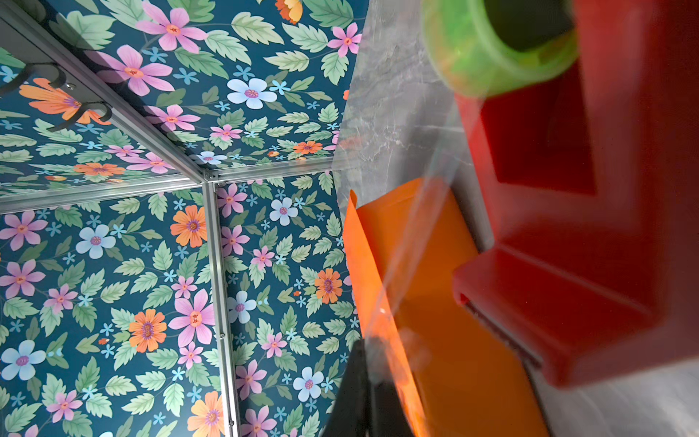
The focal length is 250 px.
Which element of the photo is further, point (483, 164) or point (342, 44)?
point (342, 44)

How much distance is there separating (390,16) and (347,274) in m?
0.68

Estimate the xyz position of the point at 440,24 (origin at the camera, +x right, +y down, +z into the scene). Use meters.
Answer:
(0.019, -0.044, 0.060)

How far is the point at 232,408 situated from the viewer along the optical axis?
649mm

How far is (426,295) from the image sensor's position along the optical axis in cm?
15.1

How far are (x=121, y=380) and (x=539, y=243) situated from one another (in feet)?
3.18

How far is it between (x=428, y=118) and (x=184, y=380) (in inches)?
34.38

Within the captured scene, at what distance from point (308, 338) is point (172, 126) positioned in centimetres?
62.7

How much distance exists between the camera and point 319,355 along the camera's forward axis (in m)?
0.75

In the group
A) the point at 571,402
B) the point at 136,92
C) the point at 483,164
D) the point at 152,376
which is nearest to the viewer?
the point at 483,164

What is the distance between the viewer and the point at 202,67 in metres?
0.38

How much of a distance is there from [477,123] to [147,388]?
95.1 cm

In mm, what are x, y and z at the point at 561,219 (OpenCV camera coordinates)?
(54, 2, 67)

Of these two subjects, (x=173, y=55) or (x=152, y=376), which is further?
(x=152, y=376)

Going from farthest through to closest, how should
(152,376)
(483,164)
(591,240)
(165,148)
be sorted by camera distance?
1. (152,376)
2. (165,148)
3. (483,164)
4. (591,240)

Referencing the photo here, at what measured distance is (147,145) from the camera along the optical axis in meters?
0.48

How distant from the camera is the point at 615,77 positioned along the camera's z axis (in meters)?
0.04

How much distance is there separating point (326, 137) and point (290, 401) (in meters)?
0.72

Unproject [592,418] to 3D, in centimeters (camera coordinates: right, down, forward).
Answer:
(10.9, 9.3, 11.6)

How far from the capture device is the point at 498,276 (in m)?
0.08

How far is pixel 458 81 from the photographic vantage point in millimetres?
66

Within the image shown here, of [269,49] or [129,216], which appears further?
[129,216]

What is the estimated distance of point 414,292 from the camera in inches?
5.93
